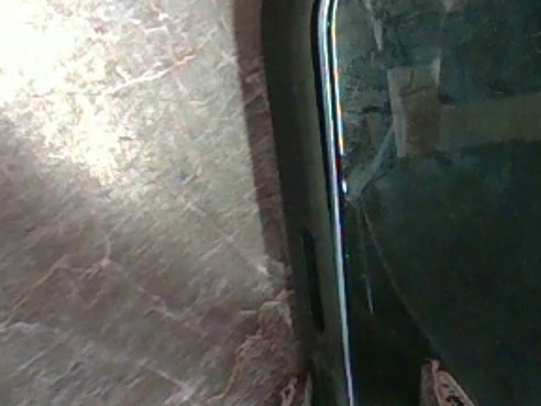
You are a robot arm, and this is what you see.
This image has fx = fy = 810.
### Give the pixel coordinates of the dark case.
289,214

### What distance is the surface at 240,277 from the camera at? Report lengths in millimetres. Leave out the unit.
138

### What depth does the camera see the surface at 257,96 at? Report lengths in millimetres. Leave out the unit.
131

### Find a phone. Give the pixel, then the depth in millimetres.
485,176, 143 millimetres

